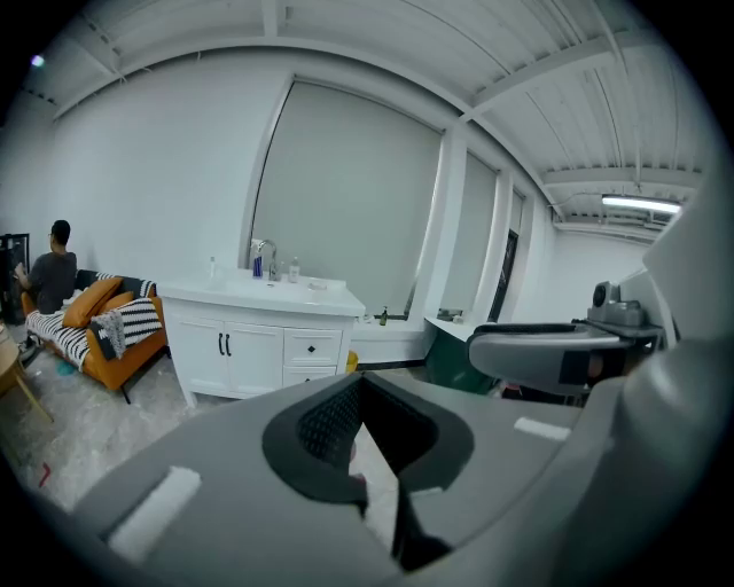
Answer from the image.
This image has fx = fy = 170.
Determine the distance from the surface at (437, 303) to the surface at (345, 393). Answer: ~1.74 m
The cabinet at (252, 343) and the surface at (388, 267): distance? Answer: ~1.25 m
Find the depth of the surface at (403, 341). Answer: ~1.61 m
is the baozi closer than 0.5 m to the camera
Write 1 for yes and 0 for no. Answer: not in the image
